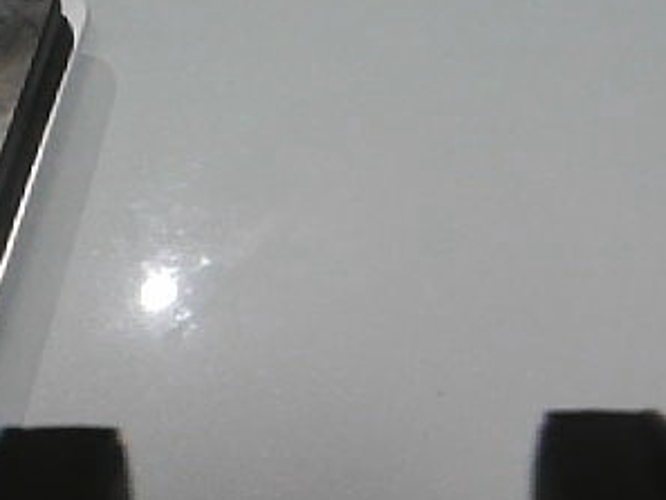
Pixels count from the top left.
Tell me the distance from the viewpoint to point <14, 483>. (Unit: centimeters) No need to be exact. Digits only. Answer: 10
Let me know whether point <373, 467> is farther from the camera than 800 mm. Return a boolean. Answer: False
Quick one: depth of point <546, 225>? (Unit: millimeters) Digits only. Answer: 391
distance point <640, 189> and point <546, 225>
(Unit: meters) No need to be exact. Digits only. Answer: 0.04
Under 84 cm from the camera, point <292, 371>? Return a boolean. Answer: True
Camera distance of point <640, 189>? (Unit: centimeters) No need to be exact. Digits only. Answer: 40
